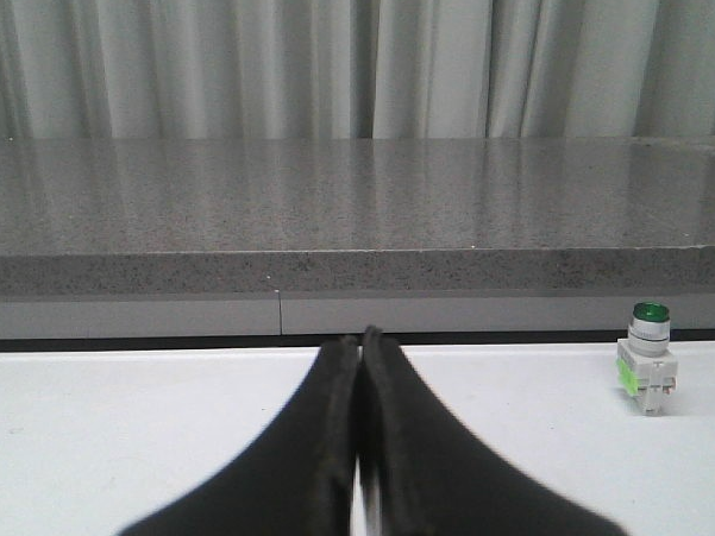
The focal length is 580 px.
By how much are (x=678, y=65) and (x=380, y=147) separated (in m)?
0.63

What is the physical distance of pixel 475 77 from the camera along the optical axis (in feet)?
3.46

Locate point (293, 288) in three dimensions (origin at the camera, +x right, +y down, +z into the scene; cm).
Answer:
(-5.8, 1.8, 52.3)

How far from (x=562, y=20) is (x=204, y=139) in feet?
2.29

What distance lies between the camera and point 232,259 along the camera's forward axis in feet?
1.68

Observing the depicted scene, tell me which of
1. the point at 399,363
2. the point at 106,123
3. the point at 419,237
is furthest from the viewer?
the point at 106,123

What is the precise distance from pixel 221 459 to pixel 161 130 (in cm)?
88.6

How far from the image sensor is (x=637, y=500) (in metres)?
0.37

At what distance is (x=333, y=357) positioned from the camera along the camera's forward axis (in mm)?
112

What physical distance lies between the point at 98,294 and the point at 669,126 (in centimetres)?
112.3

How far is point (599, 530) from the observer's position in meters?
0.06

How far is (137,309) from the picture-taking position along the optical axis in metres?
0.54

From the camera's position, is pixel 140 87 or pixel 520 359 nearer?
pixel 520 359

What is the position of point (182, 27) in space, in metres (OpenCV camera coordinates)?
(-0.310, -0.426, 1.025)

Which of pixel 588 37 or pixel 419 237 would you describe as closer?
pixel 419 237

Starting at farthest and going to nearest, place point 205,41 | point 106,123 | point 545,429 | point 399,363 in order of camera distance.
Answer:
point 106,123
point 205,41
point 545,429
point 399,363

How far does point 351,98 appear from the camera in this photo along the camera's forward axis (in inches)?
42.30

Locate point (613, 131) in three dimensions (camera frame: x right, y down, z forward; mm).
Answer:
(503, -269, 1145)

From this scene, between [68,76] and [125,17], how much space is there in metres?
0.16

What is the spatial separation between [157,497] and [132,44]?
923mm

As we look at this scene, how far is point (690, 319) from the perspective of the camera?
53.9 centimetres

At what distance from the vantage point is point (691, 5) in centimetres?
109.0
